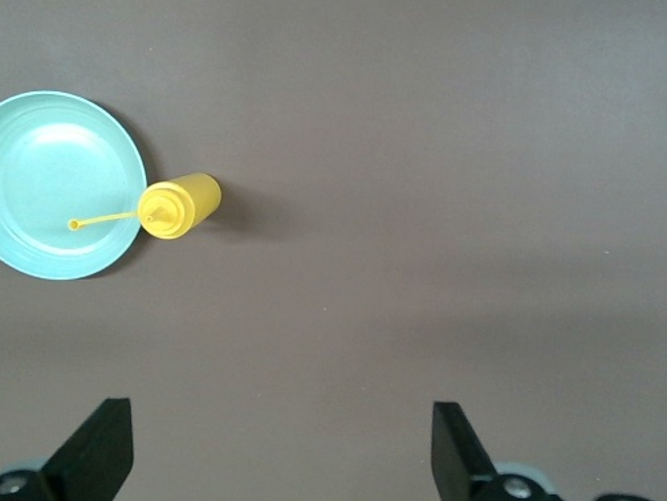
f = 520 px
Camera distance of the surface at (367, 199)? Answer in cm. Approx. 56.0 cm
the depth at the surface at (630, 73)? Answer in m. Approx. 0.540 m
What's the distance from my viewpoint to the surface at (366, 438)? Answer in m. Approx. 0.619 m
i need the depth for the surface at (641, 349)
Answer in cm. Approx. 60.4 cm
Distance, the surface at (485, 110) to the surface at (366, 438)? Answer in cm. Approx. 39.8 cm
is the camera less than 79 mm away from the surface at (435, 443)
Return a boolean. False
